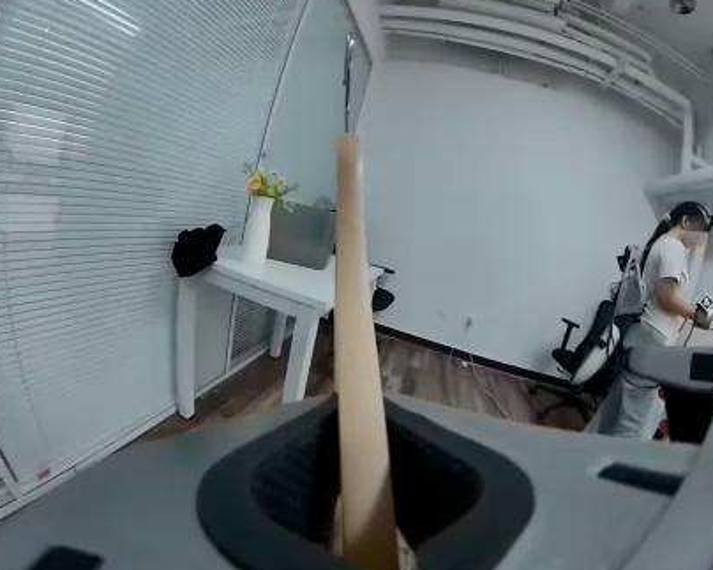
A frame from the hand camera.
Relative to point (149, 422), how far back does point (433, 307) sit in m? Tell me briefly. 1.45 m, approximately.
Are the camera and point (424, 396) separated by more than 0.7 m? Yes or no? Yes
From this vantage point, how far off is point (472, 366) in m? Tell me briefly. 2.26 m from the camera.
